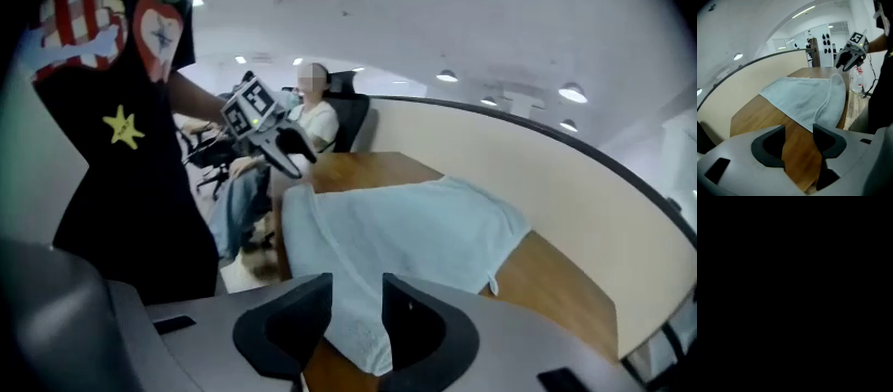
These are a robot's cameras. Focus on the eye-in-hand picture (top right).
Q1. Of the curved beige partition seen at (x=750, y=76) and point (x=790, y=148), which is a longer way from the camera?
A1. curved beige partition seen at (x=750, y=76)

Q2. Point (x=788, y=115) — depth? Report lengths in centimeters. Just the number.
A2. 20.9

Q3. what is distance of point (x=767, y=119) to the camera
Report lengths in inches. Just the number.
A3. 9.0

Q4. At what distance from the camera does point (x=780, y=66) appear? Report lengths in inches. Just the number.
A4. 21.8

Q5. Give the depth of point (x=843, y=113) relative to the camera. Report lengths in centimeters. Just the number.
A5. 14.4

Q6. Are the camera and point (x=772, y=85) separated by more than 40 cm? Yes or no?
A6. yes

